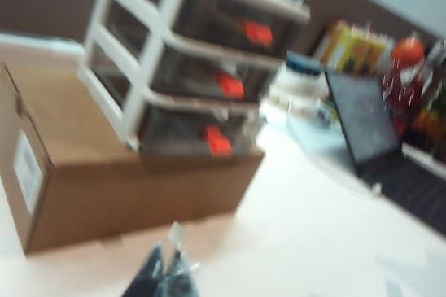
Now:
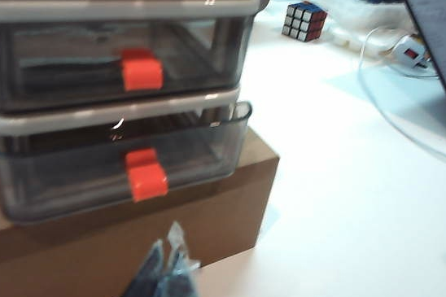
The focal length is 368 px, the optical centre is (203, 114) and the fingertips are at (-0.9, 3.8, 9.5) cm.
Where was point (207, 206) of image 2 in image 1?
[225, 176]
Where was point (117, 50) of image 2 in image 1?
[219, 73]
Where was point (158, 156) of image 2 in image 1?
[220, 134]
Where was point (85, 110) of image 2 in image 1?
[197, 101]
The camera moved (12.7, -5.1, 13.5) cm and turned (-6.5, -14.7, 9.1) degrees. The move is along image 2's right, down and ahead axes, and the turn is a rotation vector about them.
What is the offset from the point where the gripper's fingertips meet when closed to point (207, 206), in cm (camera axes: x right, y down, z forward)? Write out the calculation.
Match in image 1: (225, 176)
Lens distortion: small
Without the rotation = (225, 176) rotated by (6.5, 14.7, -9.1) degrees = (329, 124)
Shift in x = 329 - 207 = 122 px
Pixels from centre = 329 - 203 = 126 px
Depth = (focal length × move right - pixels from centre × move ahead) / shift = (368 × 12.7 - 126 × 13.5) / 122 = (4673.6 - 1701) / 122 = 2972.6 / 122 = 24.4 cm
Right of the camera = (x - centre x) × depth / focal length = (207 - 203) × 24.4 / 368 = 0.3 cm
Down from the camera = (y - centre y) × depth / focal length = (206 - 114) × 24.4 / 368 = 6.1 cm
Offset = (right, down, depth) - fingertips = (0.3, 6.1, 24.4) - (-0.9, 3.8, 9.5) = (1.2, 2.3, 14.9) cm
Between the fingers? no
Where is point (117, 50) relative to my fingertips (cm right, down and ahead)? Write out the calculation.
Match in image 1: (219, 73)
Lens distortion: small
Without the rotation = (219, 73) rotated by (6.5, 14.7, -9.1) degrees = (307, 17)
Shift in x = 307 - 117 = 190 px
Pixels from centre = 307 - 203 = 104 px
Depth = (focal length × move right - pixels from centre × move ahead) / shift = (368 × 12.7 - 104 × 13.5) / 190 = (4673.6 - 1404) / 190 = 3269.6 / 190 = 17.2 cm
Right of the camera = (x - centre x) × depth / focal length = (117 - 203) × 17.2 / 368 = -4.0 cm
Down from the camera = (y - centre y) × depth / focal length = (50 - 114) × 17.2 / 368 = -3.0 cm
Offset = (right, down, depth) - fingertips = (-4.0, -3.0, 17.2) - (-0.9, 3.8, 9.5) = (-3.1, -6.8, 7.7) cm
Between the fingers? no
